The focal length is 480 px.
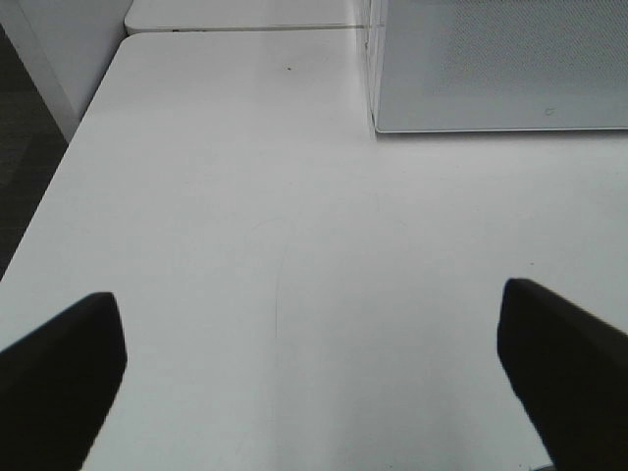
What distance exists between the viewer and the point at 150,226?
472 mm

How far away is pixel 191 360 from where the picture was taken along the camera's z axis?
1.246ft

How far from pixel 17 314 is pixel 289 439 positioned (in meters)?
0.256

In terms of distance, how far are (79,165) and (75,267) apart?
0.464 ft

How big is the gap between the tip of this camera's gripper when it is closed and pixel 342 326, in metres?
0.280

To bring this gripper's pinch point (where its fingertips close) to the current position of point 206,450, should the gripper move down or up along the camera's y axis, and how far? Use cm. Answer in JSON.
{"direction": "down", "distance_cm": 13.1}

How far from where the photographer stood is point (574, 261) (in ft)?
1.393

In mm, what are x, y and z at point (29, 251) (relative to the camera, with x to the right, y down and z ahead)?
(-264, 35, 457)

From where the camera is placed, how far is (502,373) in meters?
0.364

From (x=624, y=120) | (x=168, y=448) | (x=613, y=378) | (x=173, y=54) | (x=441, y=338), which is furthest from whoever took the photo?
(x=173, y=54)

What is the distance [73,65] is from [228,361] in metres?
0.414

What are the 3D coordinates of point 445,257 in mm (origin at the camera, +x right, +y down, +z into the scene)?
(119, 39, 433)

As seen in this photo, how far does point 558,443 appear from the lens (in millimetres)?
99

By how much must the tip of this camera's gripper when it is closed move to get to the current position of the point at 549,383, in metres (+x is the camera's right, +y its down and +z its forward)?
(0.049, 0.003, -0.020)

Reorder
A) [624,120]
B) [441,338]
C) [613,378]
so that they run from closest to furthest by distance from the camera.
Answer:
[613,378] < [441,338] < [624,120]

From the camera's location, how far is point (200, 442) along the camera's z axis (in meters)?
0.340

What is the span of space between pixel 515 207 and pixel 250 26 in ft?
1.512

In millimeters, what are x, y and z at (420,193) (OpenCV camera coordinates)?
(108, -20, 485)

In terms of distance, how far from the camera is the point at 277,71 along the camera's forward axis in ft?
2.089

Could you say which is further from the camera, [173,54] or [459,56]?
[173,54]

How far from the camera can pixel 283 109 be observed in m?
0.583

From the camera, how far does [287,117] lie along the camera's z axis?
57.3 centimetres

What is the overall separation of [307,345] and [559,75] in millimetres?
346

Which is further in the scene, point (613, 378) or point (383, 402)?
point (383, 402)

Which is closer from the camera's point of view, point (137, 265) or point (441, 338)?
point (441, 338)

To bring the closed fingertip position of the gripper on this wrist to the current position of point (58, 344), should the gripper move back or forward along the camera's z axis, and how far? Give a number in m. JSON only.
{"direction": "back", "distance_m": 0.027}
